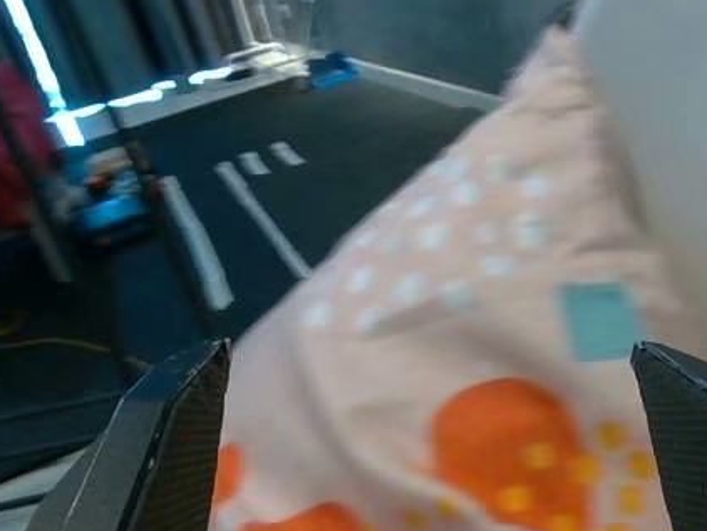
Input: What depth does the camera see the spot at (193, 387) at? In inches, please. Reply in plain English.
Output: Around 3.6 in.
Input: Distance of the spot at (587, 17) from the lens? In inches, please. Reply in plain English.
Output: That's 13.4 in.
Input: What's the range from the camera to the spot at (381, 339)? In inches, please. Reply in plain English.
Output: The camera is 10.7 in from the spot at (381, 339).
